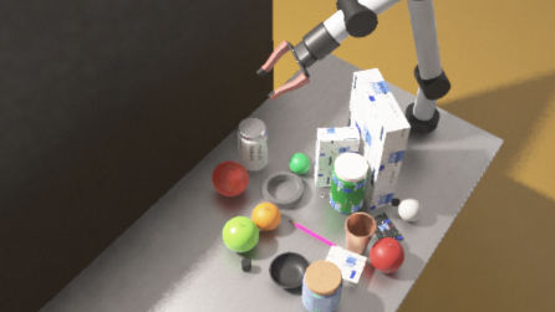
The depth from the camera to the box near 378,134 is 1.27 m.
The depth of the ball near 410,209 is 1.38 m.
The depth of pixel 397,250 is 1.29 m.
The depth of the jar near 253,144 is 1.44 m.
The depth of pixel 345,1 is 1.31 m.
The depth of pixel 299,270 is 1.33 m.
